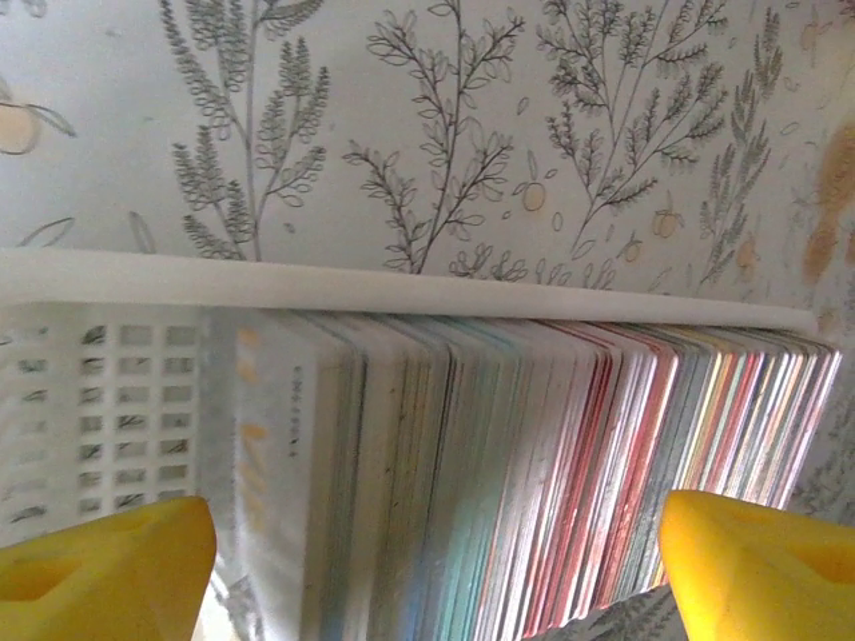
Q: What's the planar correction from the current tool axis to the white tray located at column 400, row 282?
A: Translate 0.7 cm to the left and 3.4 cm up.
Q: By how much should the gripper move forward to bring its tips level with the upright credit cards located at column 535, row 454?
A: Around 2.3 cm to go.
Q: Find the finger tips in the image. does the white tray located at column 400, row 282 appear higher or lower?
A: In the image, the white tray located at column 400, row 282 appears higher than the finger tips.
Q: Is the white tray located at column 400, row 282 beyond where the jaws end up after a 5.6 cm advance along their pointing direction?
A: Nope
